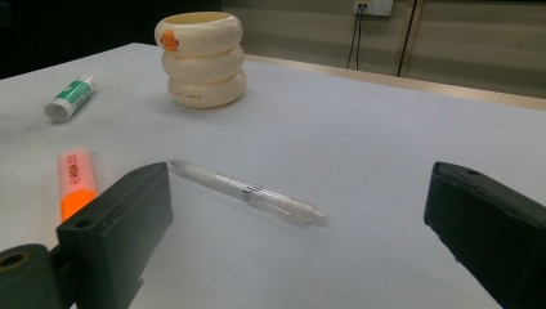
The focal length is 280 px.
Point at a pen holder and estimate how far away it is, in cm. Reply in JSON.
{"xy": [197, 36], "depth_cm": 29.2}
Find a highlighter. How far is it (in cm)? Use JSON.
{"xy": [75, 165], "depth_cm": 23.7}
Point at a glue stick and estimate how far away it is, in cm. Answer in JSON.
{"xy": [71, 99], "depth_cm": 34.2}
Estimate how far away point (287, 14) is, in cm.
148.1
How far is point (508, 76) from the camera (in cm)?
123.1
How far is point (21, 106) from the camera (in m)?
0.38
